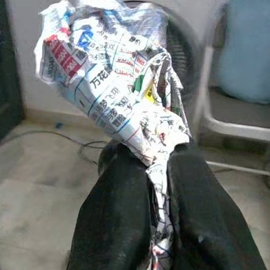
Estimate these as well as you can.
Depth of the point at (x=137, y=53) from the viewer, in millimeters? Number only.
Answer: 87
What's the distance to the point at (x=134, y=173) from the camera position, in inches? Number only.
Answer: 2.6
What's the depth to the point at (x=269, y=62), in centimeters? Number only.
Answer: 98.6
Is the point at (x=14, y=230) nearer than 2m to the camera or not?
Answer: Yes.
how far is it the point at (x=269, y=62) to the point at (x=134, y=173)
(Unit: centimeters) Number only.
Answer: 107.0
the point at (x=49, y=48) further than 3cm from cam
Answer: Yes.
